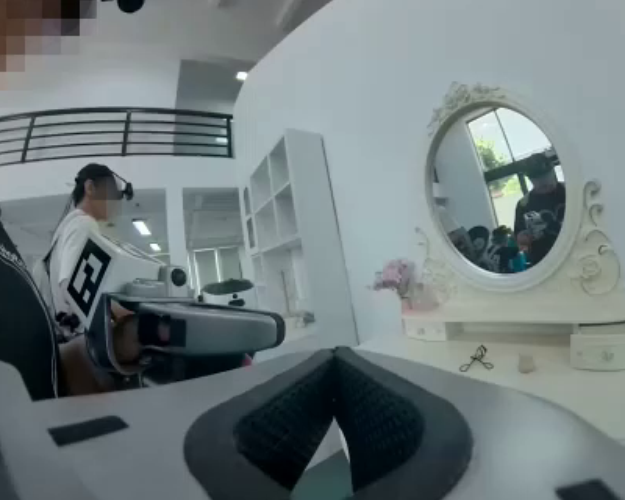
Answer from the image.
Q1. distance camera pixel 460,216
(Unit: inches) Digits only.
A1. 29.8

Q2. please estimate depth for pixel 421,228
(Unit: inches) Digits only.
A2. 33.5

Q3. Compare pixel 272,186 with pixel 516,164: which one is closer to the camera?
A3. pixel 516,164

